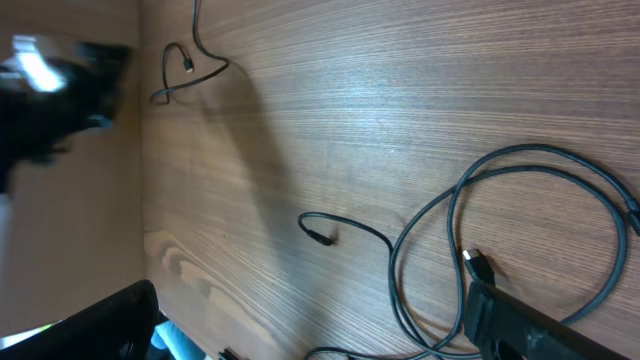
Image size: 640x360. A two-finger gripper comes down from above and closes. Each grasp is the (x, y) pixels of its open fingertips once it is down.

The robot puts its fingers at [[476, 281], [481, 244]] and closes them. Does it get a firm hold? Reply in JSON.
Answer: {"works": true}

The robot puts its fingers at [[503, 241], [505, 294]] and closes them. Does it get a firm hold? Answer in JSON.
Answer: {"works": false, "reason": "misses"}

